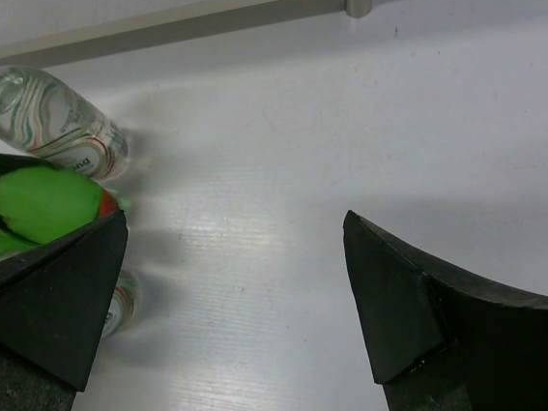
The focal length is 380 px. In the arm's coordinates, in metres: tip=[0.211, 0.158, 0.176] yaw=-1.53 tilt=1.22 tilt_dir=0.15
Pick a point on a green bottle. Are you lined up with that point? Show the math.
Green bottle: at (29, 198)
Going straight down, the gripper lands at: (304, 267)
Offset right in the picture ≈ -0.168 m
Offset up in the picture ≈ 0.037 m
Picture right, in the arm's axes = (cos(yaw), sin(yaw)) = (cos(-1.53), sin(-1.53)) = (0.041, -0.999)
Picture up, in the arm's axes = (-sin(yaw), cos(yaw)) = (0.999, 0.041)
Move = offset right × picture right + offset up × picture up = -0.168 × (0.041, -0.999) + 0.037 × (0.999, 0.041) = (0.030, 0.169) m
New position = tip + move = (0.211, 0.158) + (0.030, 0.169) = (0.241, 0.327) m
Length of the move = √(0.030² + 0.169²) = 0.172 m
Lined up (within 0.02 m)? 0.172 ≥ 0.02, so no
